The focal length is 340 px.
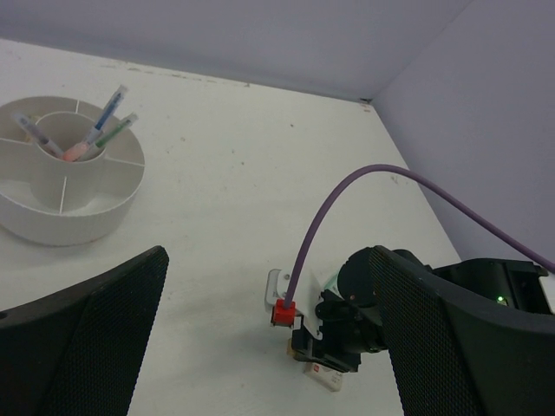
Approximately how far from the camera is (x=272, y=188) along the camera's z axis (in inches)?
23.79

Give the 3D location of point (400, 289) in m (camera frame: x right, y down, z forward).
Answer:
(0.040, 0.026, 0.114)

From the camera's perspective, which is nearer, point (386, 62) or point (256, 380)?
point (256, 380)

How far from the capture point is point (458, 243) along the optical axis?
869mm

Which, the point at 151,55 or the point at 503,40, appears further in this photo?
the point at 503,40

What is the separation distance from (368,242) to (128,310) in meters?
0.605

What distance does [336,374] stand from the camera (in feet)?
1.545

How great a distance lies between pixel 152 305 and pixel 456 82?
0.939 metres

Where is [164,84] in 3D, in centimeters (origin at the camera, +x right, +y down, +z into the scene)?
(-20.7, -22.0, 58.6)

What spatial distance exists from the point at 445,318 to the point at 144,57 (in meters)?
0.665

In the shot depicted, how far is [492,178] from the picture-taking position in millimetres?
802

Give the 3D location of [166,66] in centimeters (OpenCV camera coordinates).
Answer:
(-21.9, -27.1, 62.9)

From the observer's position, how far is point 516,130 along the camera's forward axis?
75.6cm

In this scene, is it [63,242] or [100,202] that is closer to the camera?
[63,242]

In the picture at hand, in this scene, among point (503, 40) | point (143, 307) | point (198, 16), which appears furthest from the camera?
point (503, 40)

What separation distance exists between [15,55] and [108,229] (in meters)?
0.302

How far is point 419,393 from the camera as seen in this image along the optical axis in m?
0.100

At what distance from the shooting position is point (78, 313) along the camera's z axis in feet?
0.286

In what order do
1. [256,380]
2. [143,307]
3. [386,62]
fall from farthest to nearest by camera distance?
[386,62] → [256,380] → [143,307]

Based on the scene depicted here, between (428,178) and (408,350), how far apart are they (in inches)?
35.45

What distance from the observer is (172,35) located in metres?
0.590

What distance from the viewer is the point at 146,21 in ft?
1.799

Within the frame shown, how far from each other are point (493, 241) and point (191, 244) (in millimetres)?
721
